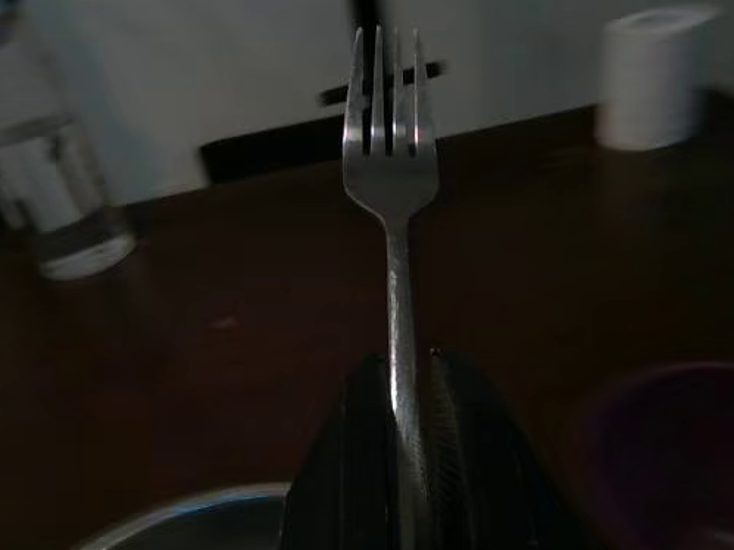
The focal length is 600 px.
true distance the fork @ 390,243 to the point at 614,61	45.5 cm.
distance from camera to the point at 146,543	17.9 cm.
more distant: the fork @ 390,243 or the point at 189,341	The point at 189,341.
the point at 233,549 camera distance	18.6 cm.
